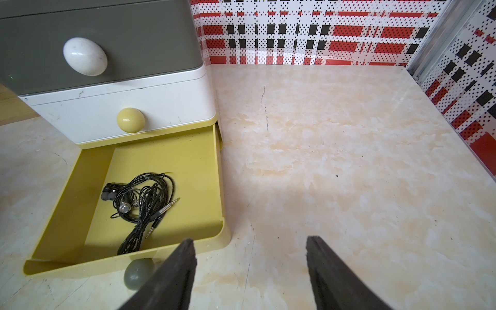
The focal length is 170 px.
**Question:** Tell me the along-axis distance from the gripper's tips to the yellow knob at (x=130, y=116). Tell me briefly.
**Answer:** Around 5.4 inches to go.

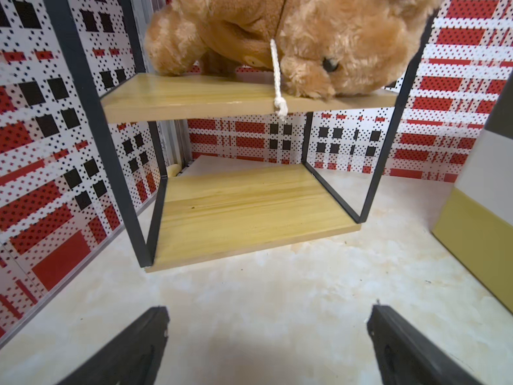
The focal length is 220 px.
**Question:** Tell me the along-axis distance from the gripper's tips to the teddy bear at (x=347, y=44). Tell me briefly.
**Answer:** Around 5.2 inches to go.

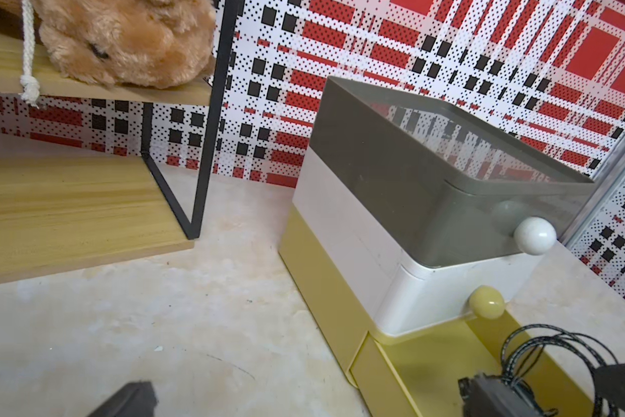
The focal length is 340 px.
**Question:** Tell me the along-axis distance from the gripper's tips to the yellow knob at (x=487, y=305). Tell me briefly.
**Answer:** Around 6.5 inches to go.

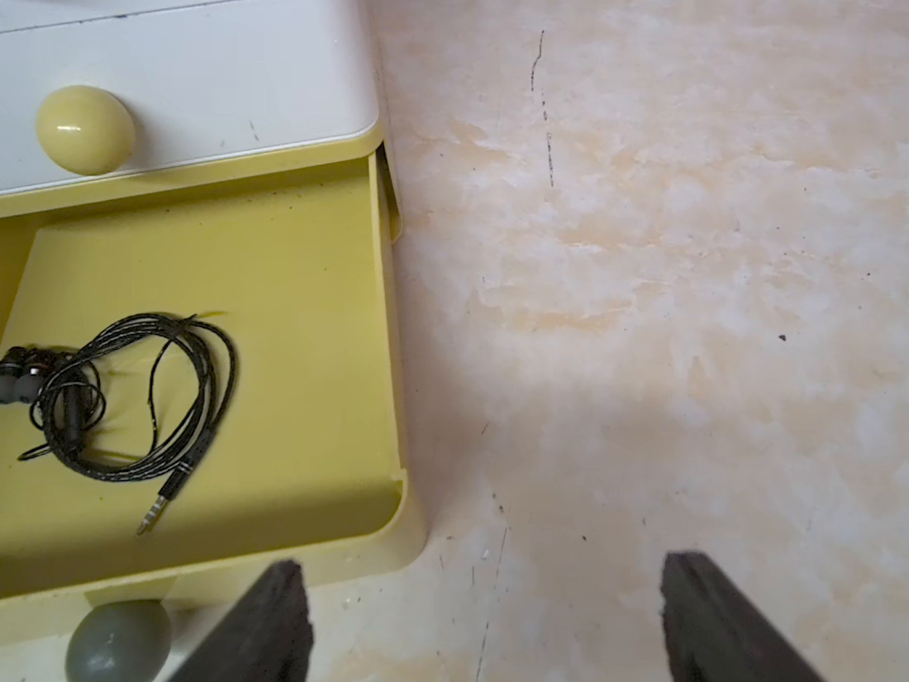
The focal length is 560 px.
**Question:** Tell me the along-axis distance from the gripper's tips to the yellow knob at (x=82, y=118). Tell me briefly.
**Answer:** Around 5.1 inches to go.

